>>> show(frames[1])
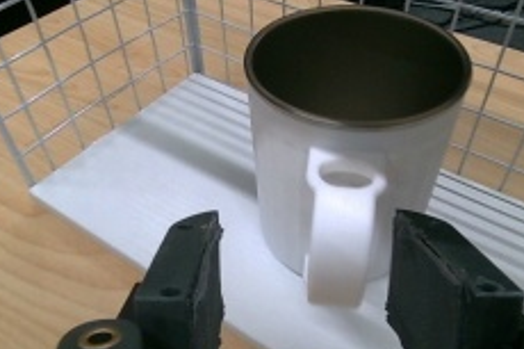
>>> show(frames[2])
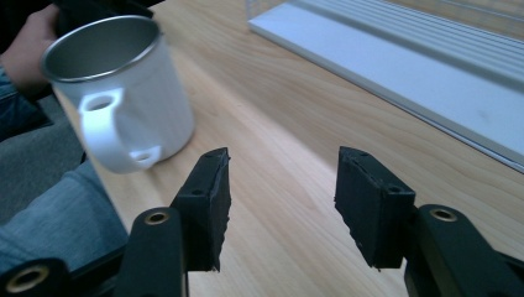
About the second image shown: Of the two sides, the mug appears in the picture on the left.
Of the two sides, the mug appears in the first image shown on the right.
